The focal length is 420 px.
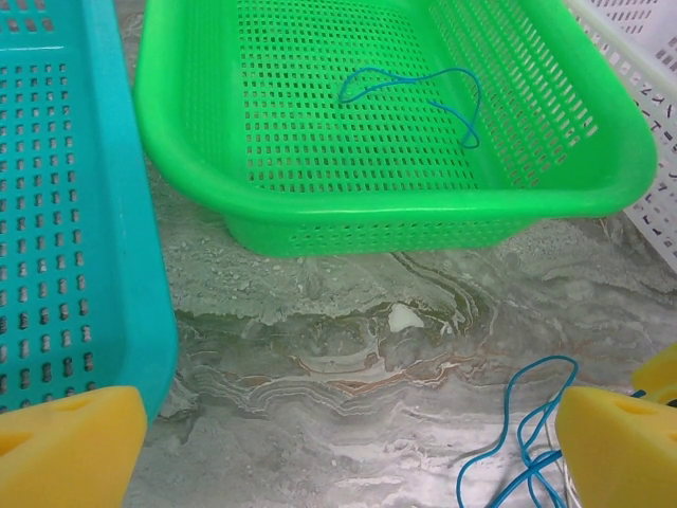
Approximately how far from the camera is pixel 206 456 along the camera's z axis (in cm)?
19.4

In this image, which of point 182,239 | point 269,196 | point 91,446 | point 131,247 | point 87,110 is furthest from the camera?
point 87,110

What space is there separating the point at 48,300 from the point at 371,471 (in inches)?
7.39

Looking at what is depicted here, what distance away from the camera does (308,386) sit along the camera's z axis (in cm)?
22.0

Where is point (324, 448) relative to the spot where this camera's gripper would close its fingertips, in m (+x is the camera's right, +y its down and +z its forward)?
(-0.011, 0.061, 0.113)

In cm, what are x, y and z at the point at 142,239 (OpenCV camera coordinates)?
(-6.3, -0.5, 12.9)

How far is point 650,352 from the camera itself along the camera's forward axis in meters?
0.269

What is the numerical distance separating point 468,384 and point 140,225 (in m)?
0.191

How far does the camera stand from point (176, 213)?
25.8 centimetres

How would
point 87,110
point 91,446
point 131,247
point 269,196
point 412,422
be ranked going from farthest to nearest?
point 87,110 → point 412,422 → point 269,196 → point 131,247 → point 91,446

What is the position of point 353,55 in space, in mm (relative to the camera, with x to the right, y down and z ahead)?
(9, -177, 367)

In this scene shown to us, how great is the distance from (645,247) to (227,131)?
0.327 m

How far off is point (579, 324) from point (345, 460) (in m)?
0.177

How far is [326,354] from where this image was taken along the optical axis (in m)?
0.231

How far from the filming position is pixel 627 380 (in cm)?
25.6

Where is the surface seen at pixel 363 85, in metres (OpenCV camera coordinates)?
(0.017, -0.142, 0.347)

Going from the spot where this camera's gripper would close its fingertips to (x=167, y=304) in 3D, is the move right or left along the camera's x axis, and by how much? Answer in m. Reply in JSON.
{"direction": "left", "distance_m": 0.052}

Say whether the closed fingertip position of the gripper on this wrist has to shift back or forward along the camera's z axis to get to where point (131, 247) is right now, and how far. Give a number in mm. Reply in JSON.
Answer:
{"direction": "forward", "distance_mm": 34}

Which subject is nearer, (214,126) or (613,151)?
(613,151)

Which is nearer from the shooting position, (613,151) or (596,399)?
(596,399)

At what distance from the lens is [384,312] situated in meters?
0.250

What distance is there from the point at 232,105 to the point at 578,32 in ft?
0.788

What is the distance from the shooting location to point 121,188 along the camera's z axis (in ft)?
0.450

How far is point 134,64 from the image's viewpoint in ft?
1.048

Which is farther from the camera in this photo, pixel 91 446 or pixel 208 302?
pixel 208 302

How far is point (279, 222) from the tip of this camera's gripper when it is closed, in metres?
0.084

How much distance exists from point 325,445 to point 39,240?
194mm
